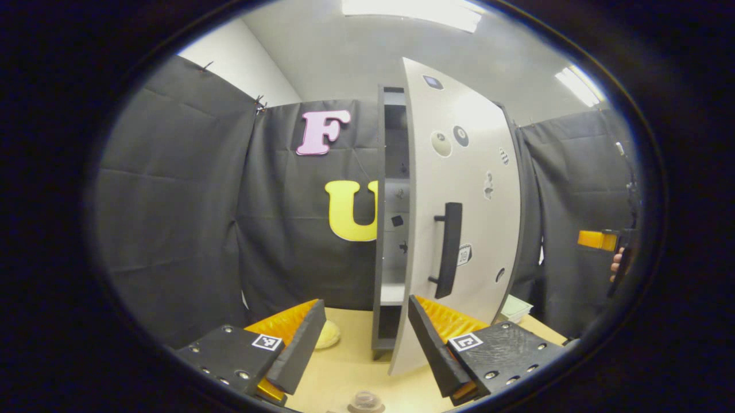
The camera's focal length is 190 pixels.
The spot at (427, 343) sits 8 cm from the camera.
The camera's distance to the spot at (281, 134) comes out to 91 cm.
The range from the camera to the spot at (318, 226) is 83 cm.
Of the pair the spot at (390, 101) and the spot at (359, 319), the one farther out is the spot at (359, 319).
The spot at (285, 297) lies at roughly 81 cm from the camera.
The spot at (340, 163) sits 91 cm from the camera.
